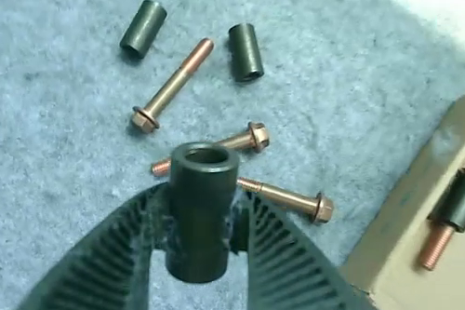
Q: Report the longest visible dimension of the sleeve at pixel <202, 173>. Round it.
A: About 0.04 m.
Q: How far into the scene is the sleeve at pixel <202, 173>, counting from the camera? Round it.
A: About 0.11 m.
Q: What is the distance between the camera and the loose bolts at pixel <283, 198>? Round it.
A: About 0.26 m.
